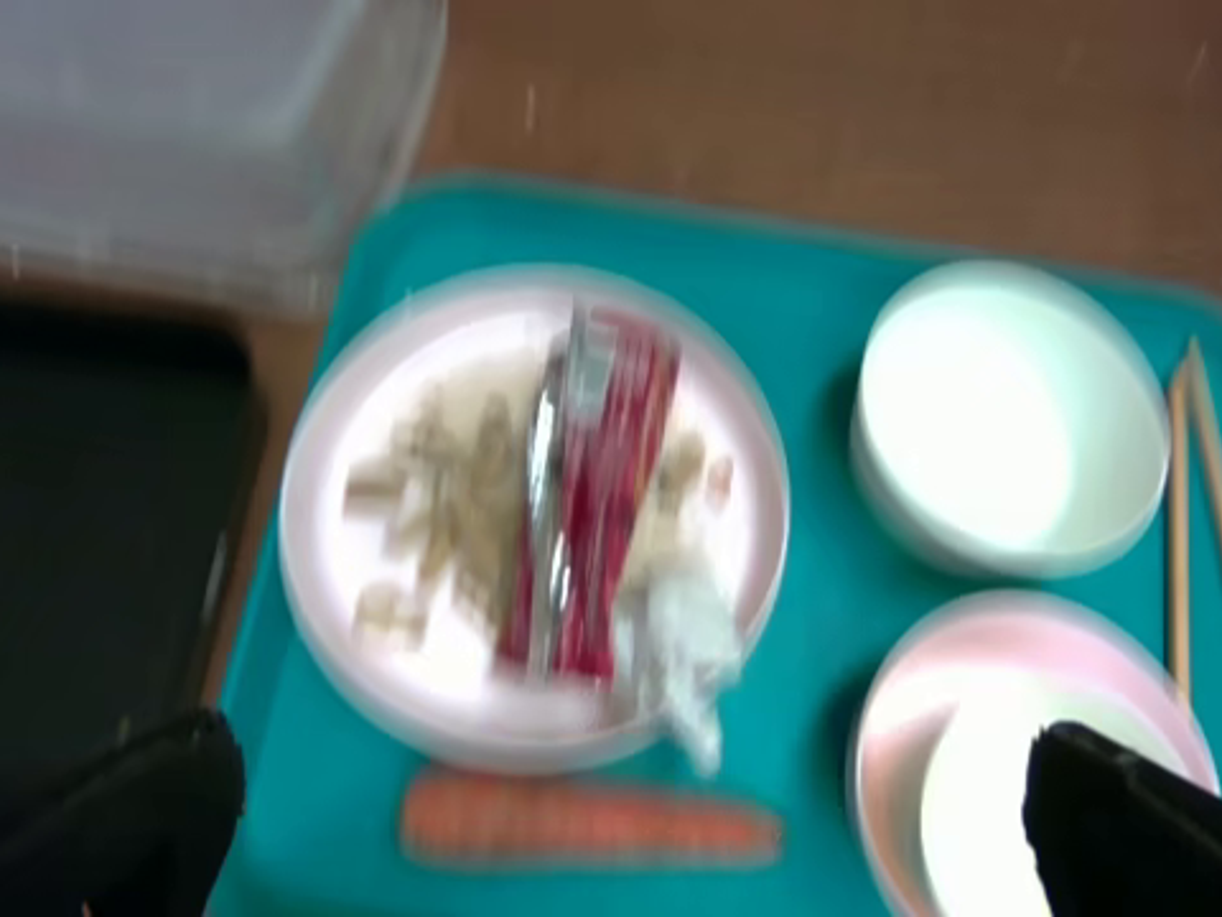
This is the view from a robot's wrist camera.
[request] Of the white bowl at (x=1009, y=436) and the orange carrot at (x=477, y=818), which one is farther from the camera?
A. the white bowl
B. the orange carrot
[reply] A. the white bowl
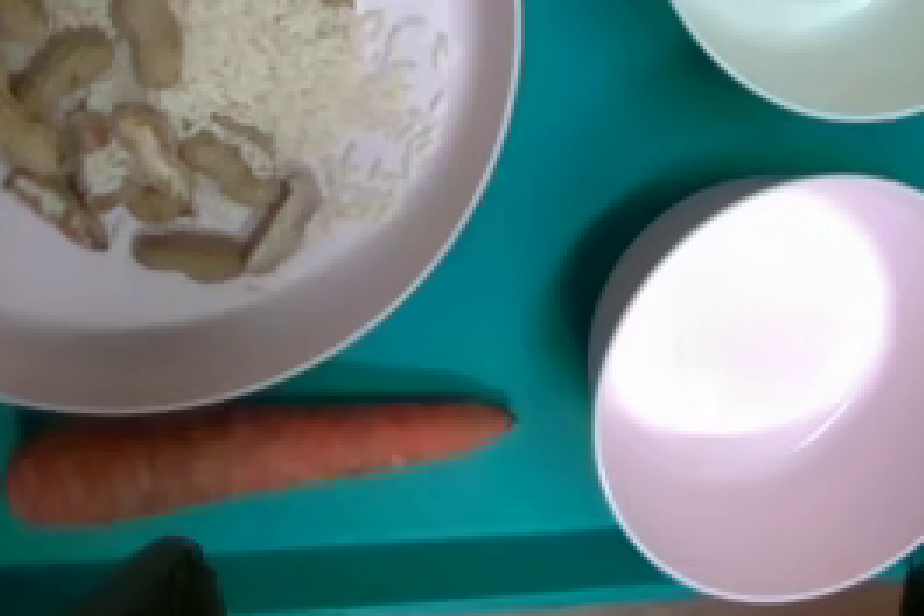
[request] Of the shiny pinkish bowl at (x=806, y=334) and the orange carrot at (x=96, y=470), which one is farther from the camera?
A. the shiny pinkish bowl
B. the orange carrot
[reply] A. the shiny pinkish bowl
